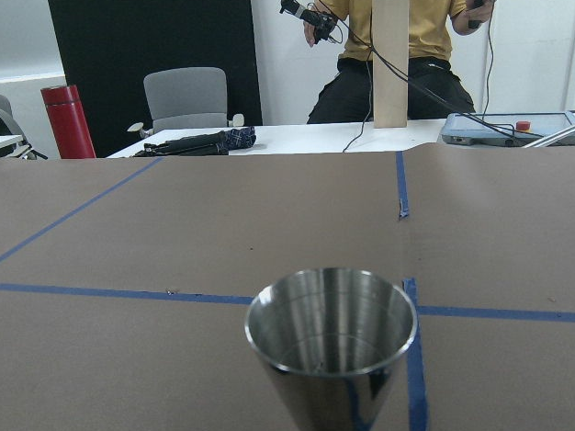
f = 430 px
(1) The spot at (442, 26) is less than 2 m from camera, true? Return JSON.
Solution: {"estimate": true}
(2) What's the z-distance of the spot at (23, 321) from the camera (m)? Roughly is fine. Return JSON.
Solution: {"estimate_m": 0.33}
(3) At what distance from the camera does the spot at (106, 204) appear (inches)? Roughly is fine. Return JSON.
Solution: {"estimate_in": 22}
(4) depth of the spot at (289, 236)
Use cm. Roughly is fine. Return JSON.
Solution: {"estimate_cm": 43}
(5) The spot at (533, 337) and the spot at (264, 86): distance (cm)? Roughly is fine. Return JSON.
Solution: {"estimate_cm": 243}
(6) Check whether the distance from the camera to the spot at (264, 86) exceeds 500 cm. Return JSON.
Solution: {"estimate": false}
